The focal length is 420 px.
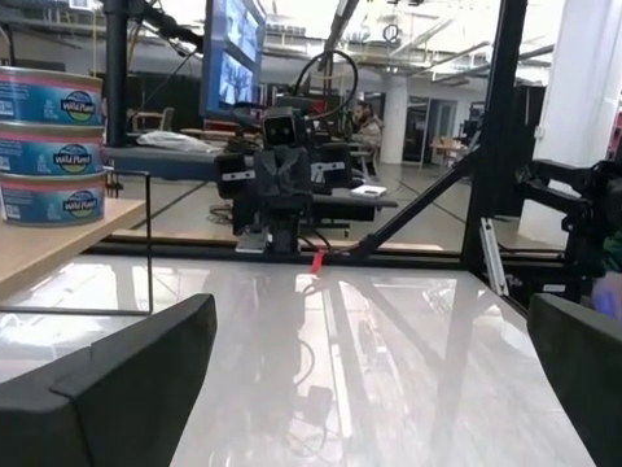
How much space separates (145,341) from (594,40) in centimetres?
440.7

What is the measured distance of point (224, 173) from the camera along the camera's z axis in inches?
24.14

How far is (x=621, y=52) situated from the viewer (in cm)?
331.6

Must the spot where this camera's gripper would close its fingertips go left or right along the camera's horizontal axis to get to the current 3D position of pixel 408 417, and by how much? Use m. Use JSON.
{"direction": "right", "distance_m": 0.072}

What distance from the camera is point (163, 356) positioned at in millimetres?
82

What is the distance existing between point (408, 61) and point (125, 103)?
387.1 centimetres

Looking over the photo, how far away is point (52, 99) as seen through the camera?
0.34m

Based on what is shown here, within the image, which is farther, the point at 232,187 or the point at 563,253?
the point at 563,253

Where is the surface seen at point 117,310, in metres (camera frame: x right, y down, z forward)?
(-0.238, 0.095, 0.530)

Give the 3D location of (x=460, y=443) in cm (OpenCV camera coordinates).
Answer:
(12.6, 17.7, 34.3)

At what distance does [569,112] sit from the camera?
357.8 centimetres

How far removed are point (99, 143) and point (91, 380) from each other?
14.52 inches

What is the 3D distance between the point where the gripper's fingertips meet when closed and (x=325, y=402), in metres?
0.31

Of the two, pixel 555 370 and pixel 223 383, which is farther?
pixel 223 383

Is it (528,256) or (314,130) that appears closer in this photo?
(314,130)

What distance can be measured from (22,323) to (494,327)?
1.904 ft

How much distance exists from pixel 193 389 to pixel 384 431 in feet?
1.00

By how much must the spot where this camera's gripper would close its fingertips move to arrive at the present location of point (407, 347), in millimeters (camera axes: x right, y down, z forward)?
(99, 115, 384)

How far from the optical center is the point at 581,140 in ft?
11.74

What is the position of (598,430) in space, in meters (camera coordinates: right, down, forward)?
(0.057, 0.039, 0.079)

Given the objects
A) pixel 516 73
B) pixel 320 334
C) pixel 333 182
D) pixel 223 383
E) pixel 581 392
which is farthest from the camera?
pixel 516 73

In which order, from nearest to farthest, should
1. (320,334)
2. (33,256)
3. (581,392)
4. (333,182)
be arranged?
(581,392) → (33,256) → (320,334) → (333,182)

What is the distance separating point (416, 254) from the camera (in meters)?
0.82

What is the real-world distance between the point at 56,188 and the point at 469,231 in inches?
25.99

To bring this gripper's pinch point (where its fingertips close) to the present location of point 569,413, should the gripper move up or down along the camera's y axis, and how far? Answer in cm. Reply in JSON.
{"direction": "down", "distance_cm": 1.9}

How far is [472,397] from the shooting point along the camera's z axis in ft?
1.32

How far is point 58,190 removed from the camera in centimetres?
35.7
